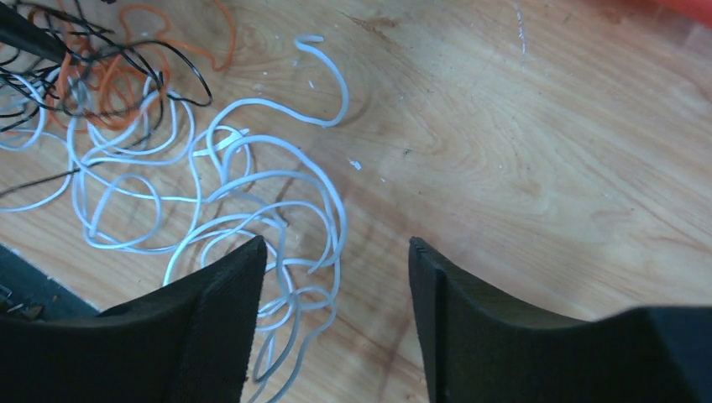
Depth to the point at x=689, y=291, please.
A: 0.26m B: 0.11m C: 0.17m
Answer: C
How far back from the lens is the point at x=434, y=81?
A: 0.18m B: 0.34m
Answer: A
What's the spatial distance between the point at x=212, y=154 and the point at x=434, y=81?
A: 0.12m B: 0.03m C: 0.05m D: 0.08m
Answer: A
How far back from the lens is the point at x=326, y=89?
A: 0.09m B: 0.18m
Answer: B
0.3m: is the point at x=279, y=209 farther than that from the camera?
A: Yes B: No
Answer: B
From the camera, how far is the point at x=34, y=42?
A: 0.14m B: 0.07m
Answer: A
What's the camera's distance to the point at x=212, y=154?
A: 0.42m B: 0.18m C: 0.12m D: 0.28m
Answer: B
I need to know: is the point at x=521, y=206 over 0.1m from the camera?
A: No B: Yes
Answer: B
